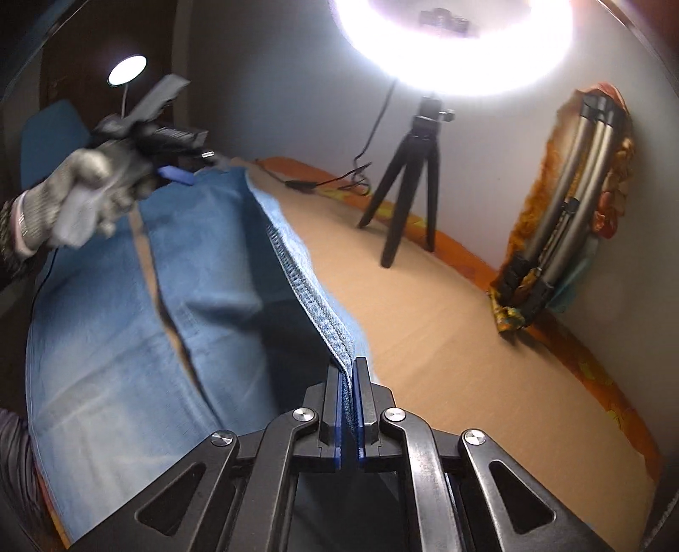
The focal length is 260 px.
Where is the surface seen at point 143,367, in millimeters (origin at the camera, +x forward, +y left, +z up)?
(163, 163, -63)

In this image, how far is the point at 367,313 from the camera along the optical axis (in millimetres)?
255

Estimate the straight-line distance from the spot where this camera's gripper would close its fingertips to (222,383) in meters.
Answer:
0.103

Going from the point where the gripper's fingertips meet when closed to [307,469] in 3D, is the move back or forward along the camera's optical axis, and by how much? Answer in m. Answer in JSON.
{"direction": "back", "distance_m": 0.064}

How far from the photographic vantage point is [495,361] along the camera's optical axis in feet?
0.756

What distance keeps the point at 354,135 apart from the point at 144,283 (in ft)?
1.458

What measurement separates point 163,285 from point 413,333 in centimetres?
26.2

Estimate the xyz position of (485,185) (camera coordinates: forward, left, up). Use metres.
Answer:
(0.324, -0.216, 0.157)

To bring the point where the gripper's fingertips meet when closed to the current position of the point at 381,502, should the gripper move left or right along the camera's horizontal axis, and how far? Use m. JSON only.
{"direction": "right", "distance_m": 0.027}

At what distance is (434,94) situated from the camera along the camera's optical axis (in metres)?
0.230

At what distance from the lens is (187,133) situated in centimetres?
19.4

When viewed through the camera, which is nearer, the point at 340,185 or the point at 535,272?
the point at 535,272

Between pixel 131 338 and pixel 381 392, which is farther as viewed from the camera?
pixel 131 338

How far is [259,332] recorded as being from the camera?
215mm

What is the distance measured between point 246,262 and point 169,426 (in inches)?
7.44

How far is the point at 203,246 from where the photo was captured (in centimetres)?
28.7

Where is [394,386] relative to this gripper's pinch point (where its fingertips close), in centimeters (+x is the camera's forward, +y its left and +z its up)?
(7.3, -4.3, -4.3)

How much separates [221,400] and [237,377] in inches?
0.88

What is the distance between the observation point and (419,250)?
34.5 cm

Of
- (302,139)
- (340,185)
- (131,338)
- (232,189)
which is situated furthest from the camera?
(302,139)

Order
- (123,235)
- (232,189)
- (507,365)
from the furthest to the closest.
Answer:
(232,189)
(123,235)
(507,365)

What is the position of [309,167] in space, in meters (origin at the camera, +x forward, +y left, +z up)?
(0.536, 0.072, 0.274)

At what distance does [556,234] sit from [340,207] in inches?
12.40

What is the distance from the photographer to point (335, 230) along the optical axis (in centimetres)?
34.9

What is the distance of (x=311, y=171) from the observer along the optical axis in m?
0.513

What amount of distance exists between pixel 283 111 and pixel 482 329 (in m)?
0.663
